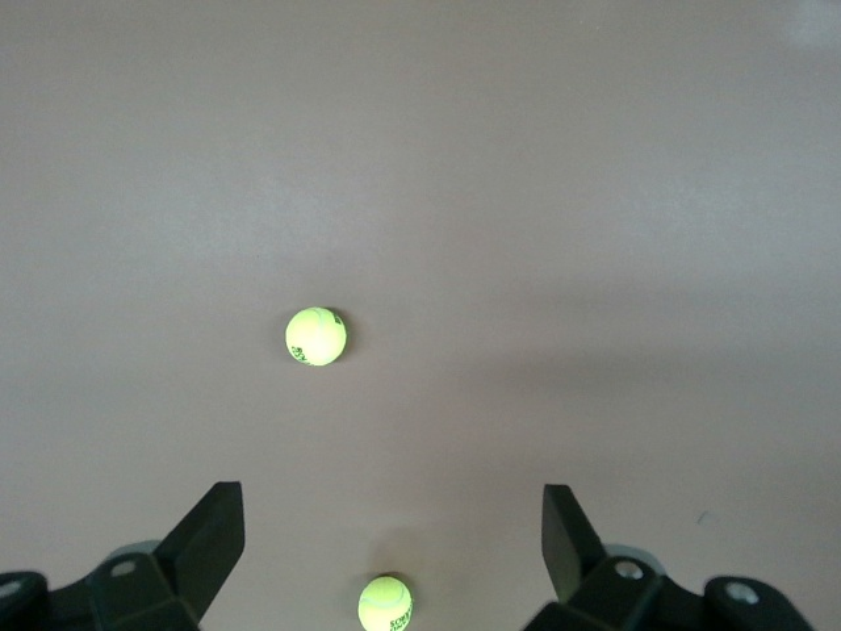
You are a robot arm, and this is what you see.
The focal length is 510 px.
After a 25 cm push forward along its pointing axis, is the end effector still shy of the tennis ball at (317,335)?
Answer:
yes
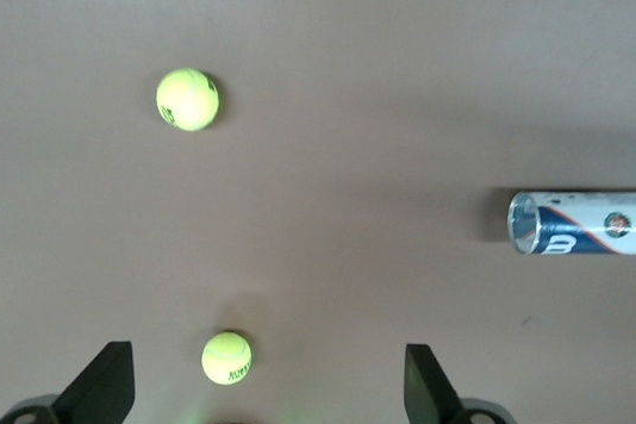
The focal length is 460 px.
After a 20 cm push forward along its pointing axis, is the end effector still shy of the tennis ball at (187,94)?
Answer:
yes
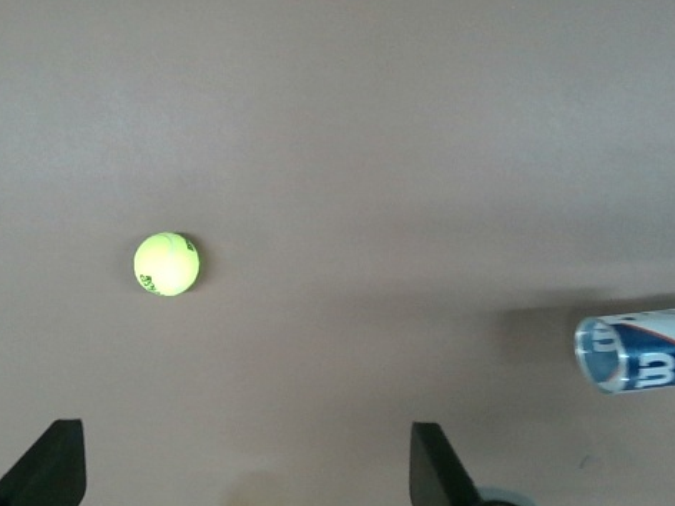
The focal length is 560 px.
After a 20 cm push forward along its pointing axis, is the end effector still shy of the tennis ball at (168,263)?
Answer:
yes
